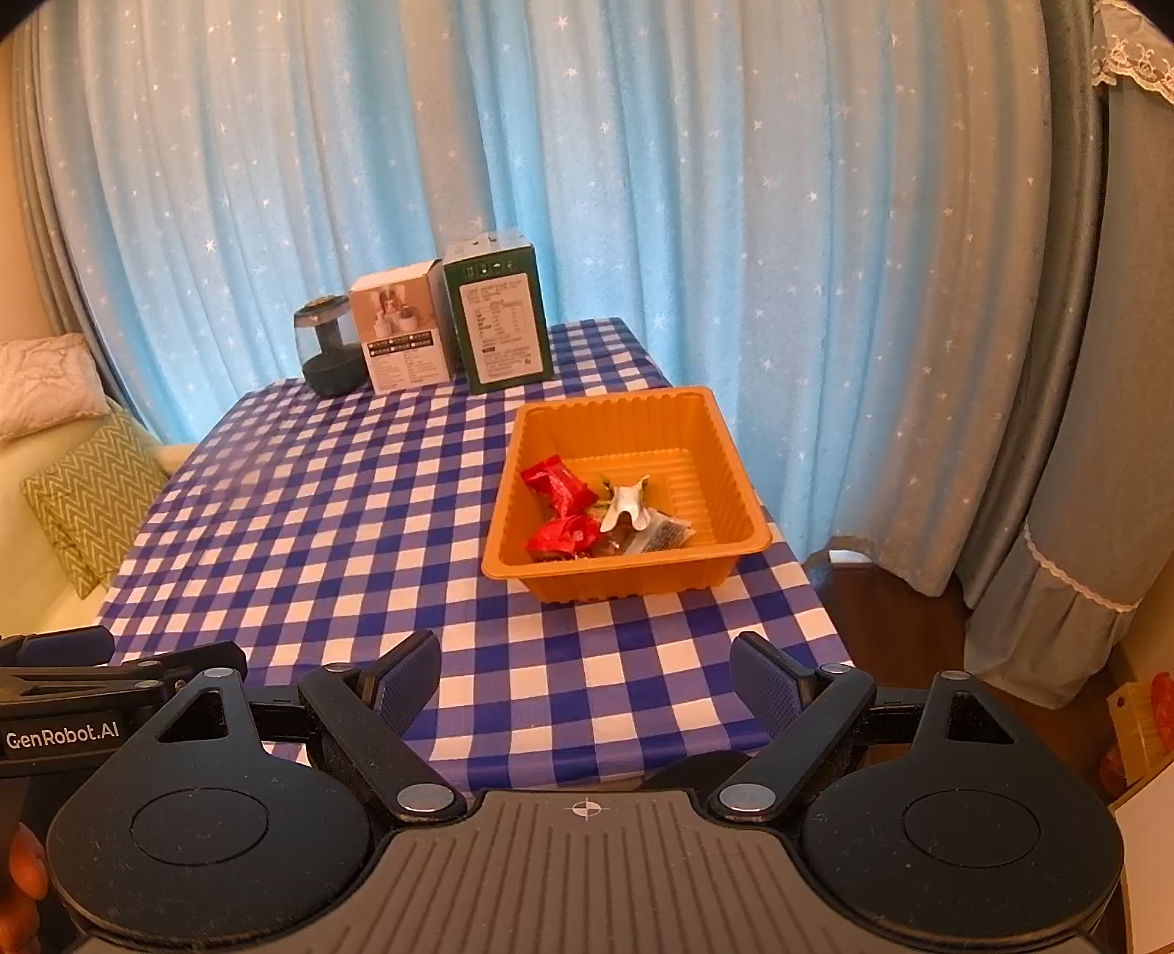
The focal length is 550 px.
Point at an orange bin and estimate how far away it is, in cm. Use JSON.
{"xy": [670, 435], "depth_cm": 61.8}
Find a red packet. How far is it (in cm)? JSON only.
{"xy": [569, 494], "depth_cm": 51.7}
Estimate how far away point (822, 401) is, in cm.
109.3
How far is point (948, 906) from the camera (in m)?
0.034
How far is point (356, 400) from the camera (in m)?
0.862
